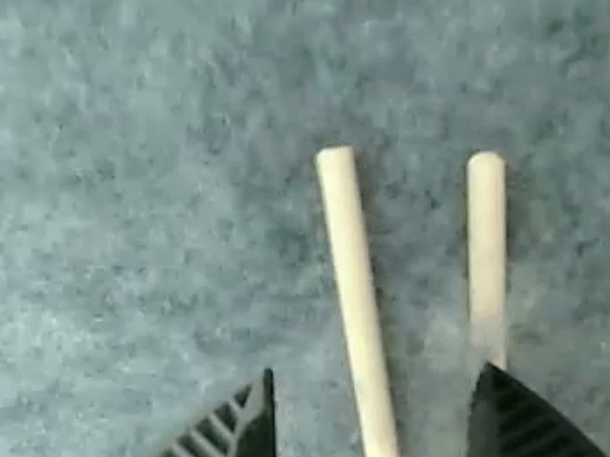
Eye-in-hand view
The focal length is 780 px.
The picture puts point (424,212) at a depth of 13.1 cm.
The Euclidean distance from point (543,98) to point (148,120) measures 6.5 cm.
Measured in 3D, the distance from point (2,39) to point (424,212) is 7.5 cm.
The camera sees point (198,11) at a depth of 12.9 cm.
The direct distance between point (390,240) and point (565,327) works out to 3.4 cm.
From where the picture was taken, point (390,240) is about 13.3 cm away.
